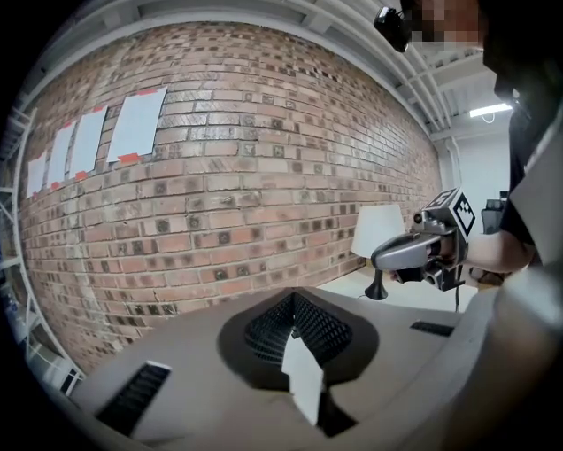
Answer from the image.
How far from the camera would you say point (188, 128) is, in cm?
Its depth is about 35 centimetres.

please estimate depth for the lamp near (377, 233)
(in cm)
Its depth is about 37 centimetres.

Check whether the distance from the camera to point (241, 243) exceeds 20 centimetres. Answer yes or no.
Yes

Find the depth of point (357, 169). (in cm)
61 centimetres from the camera.

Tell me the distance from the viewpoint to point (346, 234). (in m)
Estimated at 0.61 metres.

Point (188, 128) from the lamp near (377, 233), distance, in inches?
approx 28 inches

